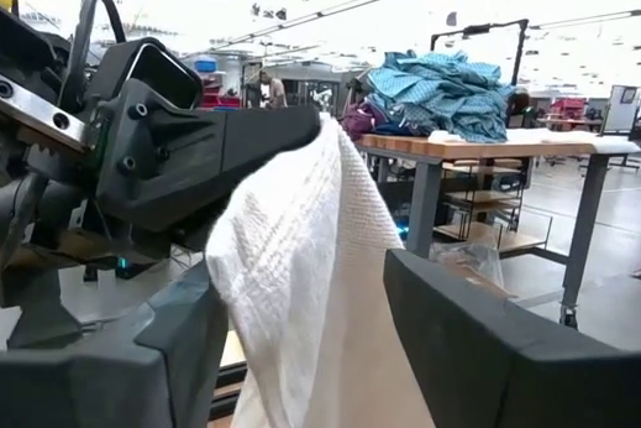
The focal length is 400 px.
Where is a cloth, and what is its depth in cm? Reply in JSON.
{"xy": [439, 92], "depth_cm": 153.0}
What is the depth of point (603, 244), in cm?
355.2
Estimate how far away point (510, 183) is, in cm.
262.4
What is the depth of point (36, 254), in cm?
20.6
